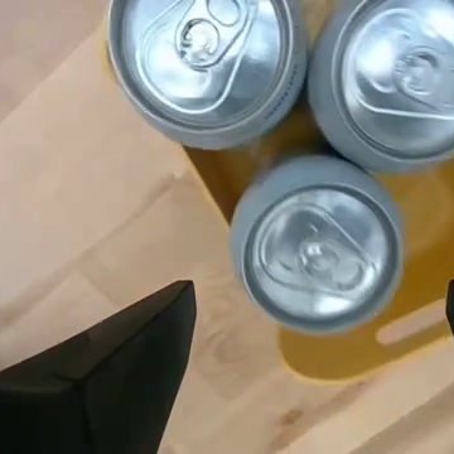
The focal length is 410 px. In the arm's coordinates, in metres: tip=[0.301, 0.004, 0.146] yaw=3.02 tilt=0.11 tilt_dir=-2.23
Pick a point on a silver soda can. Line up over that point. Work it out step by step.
Silver soda can: at (315, 226)
Spot straight below the gripper: (312, 264)
Gap right in the picture ≈ 0.000 m
Gap up in the picture ≈ 0.013 m
Picture right, in the arm's axes = (cos(yaw), sin(yaw)) = (cos(3.02), sin(3.02)) = (-0.993, 0.121)
Picture up, in the arm's axes = (-sin(yaw), cos(yaw)) = (-0.121, -0.993)
Move = gap right · picture right + gap up · picture up = 0.000 · (-0.993, 0.121) + 0.013 · (-0.121, -0.993) = (-0.002, -0.013) m
New position = tip + move = (0.301, 0.004) + (-0.002, -0.013) = (0.299, -0.009) m
Length of the move = √((-0.002)² + (-0.013)²) = 0.013 m
Lined up before the move (within 0.02 m)? 0.013 < 0.02, so yes
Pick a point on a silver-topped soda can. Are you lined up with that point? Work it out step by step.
Silver-topped soda can: at (209, 54)
Spot straight below the gripper: (312, 264)
Gap right in the picture ≈ -0.031 m
Gap up in the picture ≈ 0.067 m
Picture right, in the arm's axes = (cos(yaw), sin(yaw)) = (cos(3.02), sin(3.02)) = (-0.993, 0.121)
Picture up, in the arm's axes = (-sin(yaw), cos(yaw)) = (-0.121, -0.993)
Move = gap right · picture right + gap up · picture up = -0.031 · (-0.993, 0.121) + 0.067 · (-0.121, -0.993) = (0.023, -0.070) m
New position = tip + move = (0.301, 0.004) + (0.023, -0.070) = (0.324, -0.066) m
Length of the move = √(0.023² + (-0.070)²) = 0.074 m
Lined up (within 0.02 m)? 0.074 ≥ 0.02, so no
